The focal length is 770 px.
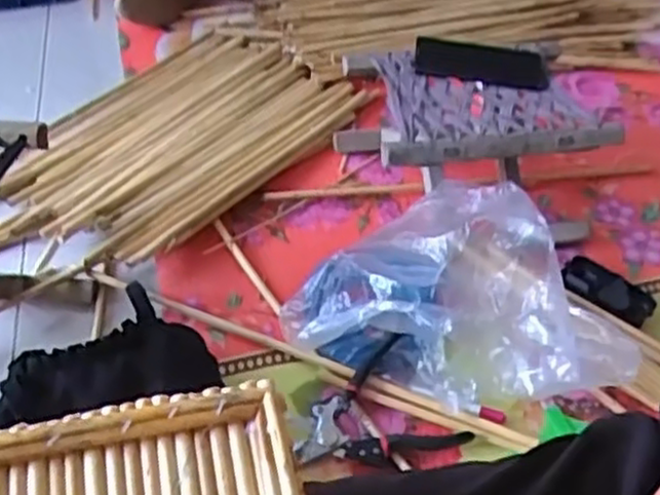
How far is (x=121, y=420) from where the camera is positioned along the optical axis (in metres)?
0.265

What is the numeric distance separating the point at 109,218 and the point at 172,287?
0.369 feet

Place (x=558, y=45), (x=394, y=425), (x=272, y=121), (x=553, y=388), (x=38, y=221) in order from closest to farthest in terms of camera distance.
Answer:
(x=553, y=388)
(x=394, y=425)
(x=38, y=221)
(x=272, y=121)
(x=558, y=45)

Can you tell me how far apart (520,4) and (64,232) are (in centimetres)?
85.1

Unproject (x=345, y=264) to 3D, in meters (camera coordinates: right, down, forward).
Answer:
(0.016, 0.017, 0.797)

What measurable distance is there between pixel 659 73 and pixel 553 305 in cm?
74.6

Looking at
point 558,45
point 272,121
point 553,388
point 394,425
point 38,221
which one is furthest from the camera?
point 558,45

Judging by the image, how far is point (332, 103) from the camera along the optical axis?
1.173 metres

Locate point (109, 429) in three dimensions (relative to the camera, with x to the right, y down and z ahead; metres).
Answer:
(-0.075, 0.062, 0.263)

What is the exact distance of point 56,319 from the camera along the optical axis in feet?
2.867

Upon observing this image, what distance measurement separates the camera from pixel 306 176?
103.6 centimetres

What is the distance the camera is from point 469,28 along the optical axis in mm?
1290

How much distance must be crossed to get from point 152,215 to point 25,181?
192mm

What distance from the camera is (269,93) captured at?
3.910ft

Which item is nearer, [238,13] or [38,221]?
[38,221]

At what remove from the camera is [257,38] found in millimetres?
1245

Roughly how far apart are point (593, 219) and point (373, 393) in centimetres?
41.8

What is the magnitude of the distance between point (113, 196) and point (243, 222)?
17.1 centimetres

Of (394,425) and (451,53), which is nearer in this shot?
(394,425)

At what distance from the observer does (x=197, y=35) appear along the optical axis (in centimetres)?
126.8

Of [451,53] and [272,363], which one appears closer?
[272,363]

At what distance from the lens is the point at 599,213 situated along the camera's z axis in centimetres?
103.1

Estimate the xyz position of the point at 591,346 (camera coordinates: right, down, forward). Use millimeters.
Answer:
(244, 92, 721)
